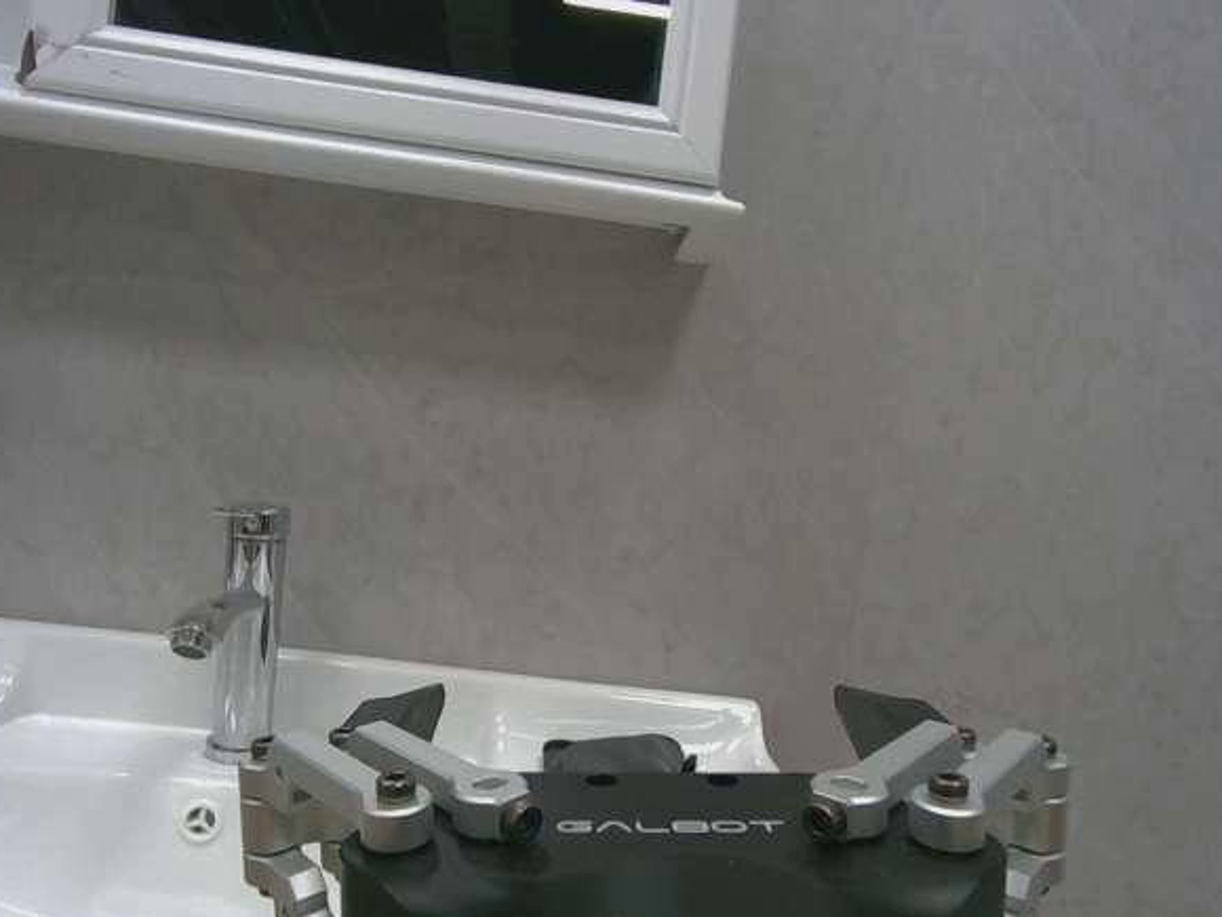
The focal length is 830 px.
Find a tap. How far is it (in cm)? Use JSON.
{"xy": [228, 627], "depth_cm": 52.9}
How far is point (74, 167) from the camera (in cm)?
64.8
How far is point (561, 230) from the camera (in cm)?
66.6
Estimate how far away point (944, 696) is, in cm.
69.8
